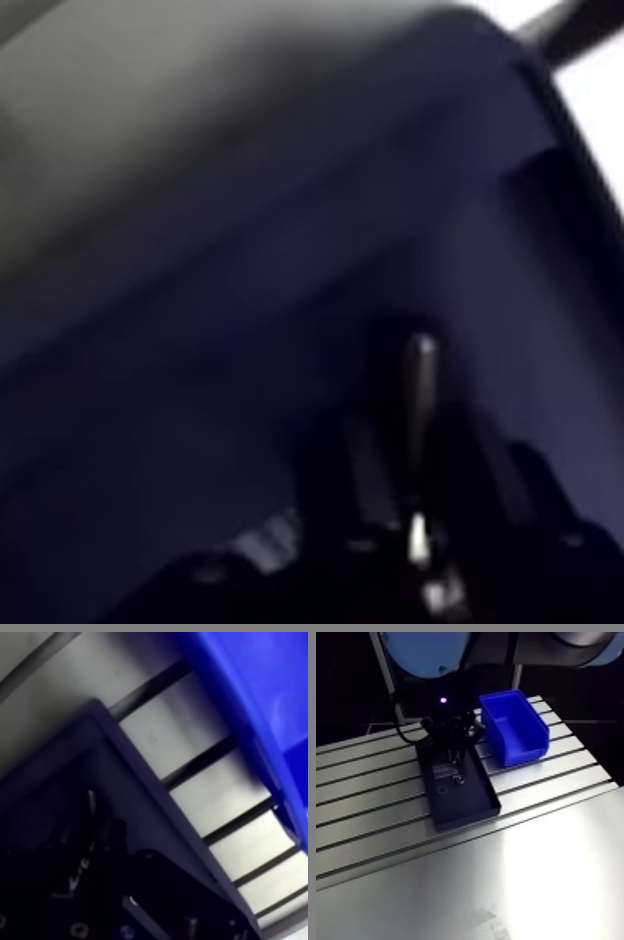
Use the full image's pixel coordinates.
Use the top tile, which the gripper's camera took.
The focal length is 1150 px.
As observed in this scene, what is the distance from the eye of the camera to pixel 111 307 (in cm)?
14.4

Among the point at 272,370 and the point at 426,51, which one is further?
the point at 272,370

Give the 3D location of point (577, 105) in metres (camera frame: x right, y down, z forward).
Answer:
(0.041, -0.031, 0.169)

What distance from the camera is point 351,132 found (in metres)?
0.14

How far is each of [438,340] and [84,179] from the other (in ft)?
0.19

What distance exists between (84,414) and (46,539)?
47 millimetres

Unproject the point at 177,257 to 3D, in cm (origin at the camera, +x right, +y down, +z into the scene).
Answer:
(-1.7, -0.7, 14.4)

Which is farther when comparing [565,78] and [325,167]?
[565,78]

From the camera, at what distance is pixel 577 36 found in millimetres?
169

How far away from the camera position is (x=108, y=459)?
7.05 inches

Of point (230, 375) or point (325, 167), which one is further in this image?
point (230, 375)

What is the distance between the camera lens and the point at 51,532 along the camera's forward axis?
0.18 m

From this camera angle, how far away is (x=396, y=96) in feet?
0.47

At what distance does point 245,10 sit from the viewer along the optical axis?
0.16 metres

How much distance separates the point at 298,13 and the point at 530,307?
58 millimetres

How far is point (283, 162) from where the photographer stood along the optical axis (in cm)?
14.9

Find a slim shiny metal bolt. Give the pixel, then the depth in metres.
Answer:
(420, 411), 0.170 metres

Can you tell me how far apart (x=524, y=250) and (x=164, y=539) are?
0.07 meters
